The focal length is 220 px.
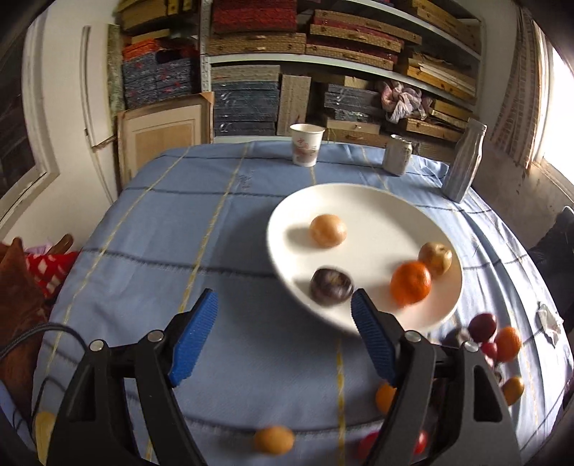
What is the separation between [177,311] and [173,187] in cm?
26.3

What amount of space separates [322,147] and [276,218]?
1.224ft

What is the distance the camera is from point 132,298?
0.653ft

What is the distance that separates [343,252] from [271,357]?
0.494 feet

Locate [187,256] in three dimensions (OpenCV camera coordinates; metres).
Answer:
(-0.120, 0.024, 0.255)

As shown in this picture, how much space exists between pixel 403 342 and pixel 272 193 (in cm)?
32.9

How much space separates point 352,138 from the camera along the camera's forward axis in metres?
1.217

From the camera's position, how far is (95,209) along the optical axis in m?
0.963

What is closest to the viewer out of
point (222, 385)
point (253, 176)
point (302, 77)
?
point (222, 385)

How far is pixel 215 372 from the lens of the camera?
15.8 centimetres

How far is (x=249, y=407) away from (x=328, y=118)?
134.4cm

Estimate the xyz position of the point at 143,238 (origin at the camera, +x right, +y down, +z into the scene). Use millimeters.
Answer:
(-198, 2, 268)

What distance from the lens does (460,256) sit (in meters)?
0.275

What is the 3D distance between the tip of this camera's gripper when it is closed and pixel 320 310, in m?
0.057

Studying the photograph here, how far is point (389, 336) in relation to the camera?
0.072 m

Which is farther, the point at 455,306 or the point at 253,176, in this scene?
the point at 253,176

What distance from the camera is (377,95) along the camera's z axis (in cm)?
105.7

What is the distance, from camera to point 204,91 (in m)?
1.011

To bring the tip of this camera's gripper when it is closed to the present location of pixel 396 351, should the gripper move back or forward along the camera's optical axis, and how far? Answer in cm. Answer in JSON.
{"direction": "back", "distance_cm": 6.6}

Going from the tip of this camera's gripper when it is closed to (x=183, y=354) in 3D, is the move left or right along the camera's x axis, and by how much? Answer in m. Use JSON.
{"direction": "left", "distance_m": 0.038}

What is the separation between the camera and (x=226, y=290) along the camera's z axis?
22.5 cm

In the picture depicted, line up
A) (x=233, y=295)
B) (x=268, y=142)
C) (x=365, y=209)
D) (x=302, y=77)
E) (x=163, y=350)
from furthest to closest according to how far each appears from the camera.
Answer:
(x=302, y=77), (x=268, y=142), (x=365, y=209), (x=233, y=295), (x=163, y=350)

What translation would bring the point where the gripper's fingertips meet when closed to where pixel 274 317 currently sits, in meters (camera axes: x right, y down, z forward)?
(-0.009, 0.044, 0.074)

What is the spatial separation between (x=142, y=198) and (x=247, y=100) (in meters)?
1.039

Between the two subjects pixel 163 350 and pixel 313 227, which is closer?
pixel 163 350

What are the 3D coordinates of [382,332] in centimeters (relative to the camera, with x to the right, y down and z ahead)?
(3.9, 3.8, 7.6)

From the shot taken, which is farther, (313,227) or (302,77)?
(302,77)
